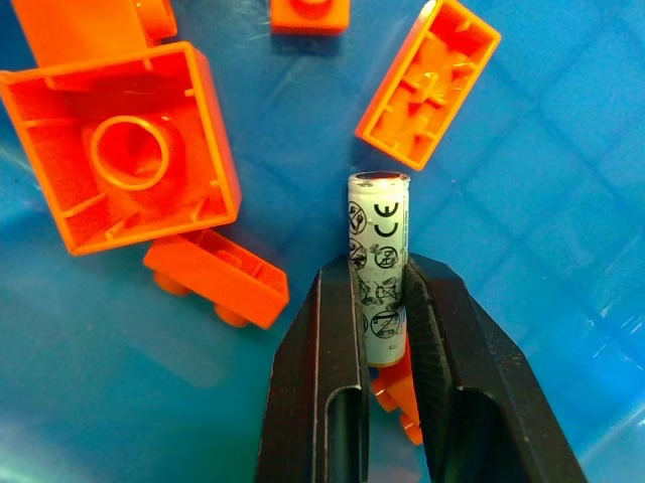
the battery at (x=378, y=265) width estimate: 0.011 m.
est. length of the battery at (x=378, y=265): 0.050 m.
